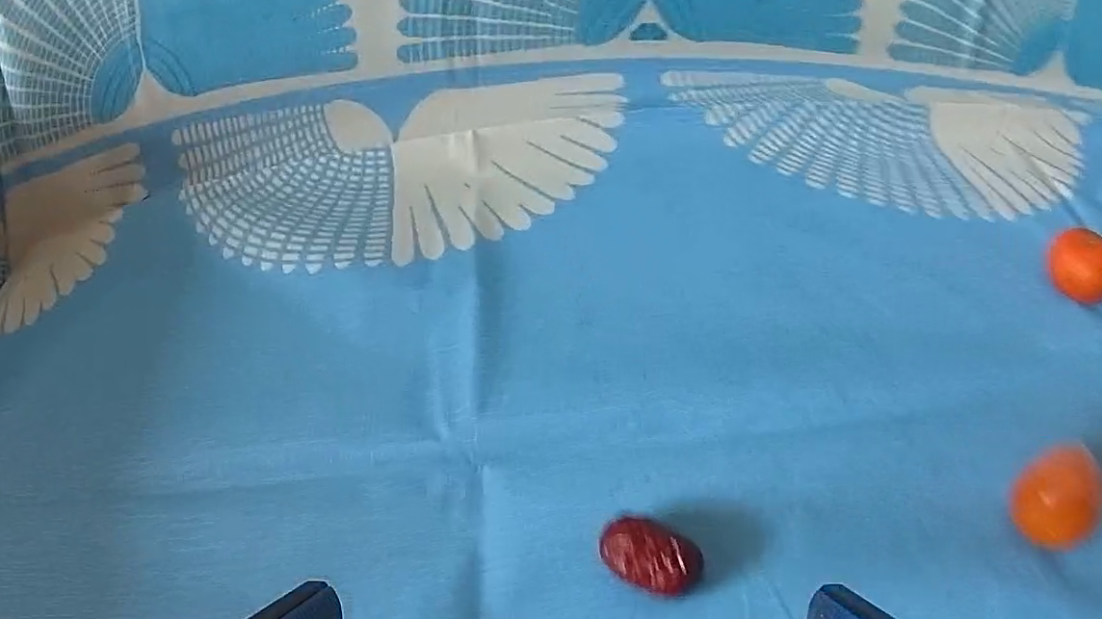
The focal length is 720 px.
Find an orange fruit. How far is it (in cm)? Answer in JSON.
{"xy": [1058, 497], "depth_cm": 20.1}
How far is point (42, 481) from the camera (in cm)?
25.9
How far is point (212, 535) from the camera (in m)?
0.243
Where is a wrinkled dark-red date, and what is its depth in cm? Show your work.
Position in the image: (645, 554)
Edge pixels: (602, 531), (699, 580)
Size in pixels = sqrt((699 - 602)^2 + (580 - 531)^2) = 109 px
Actual size: about 3.4 cm
Depth = focal length * actual size / size in pixels = 720 * 3.4 / 109 = 22.5 cm
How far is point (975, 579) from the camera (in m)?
0.211
